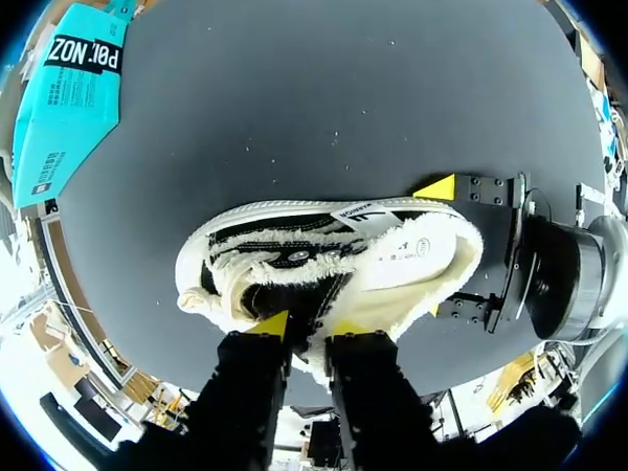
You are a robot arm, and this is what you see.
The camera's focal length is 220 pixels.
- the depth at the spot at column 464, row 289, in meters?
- Approximately 0.192 meters.
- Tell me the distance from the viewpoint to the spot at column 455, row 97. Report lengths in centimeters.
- The depth is 14.1 centimeters.
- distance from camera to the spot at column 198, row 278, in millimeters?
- Maybe 164 millimeters.
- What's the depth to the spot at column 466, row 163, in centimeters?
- 15.8 centimeters from the camera.
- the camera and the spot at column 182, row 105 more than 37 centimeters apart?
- no
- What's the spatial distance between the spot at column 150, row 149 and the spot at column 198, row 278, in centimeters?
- Approximately 16.1 centimeters.
